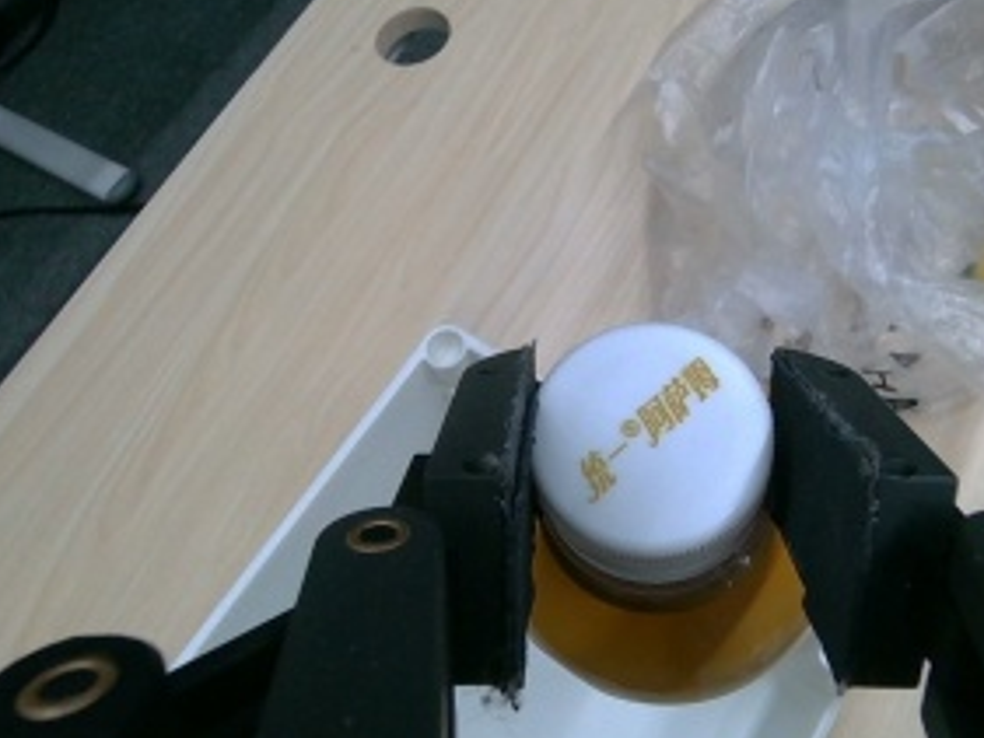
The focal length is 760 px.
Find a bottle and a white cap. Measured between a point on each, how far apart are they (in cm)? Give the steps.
Bottle: pixel (667, 613), depth ≈ 10.2 cm
White cap: pixel (653, 452), depth ≈ 9.1 cm
Offset in the image plane ≈ 2.3 cm
Depth offset = 10.2 - 9.1 = 1.1 cm
Distance = √(offset in the image plane² + depth offset²) = √(2.3² + 1.1²) = 2.5 cm
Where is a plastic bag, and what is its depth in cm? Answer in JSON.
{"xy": [947, 173], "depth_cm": 30.4}
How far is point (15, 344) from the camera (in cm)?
126.7
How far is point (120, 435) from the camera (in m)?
0.40
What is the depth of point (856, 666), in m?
0.08
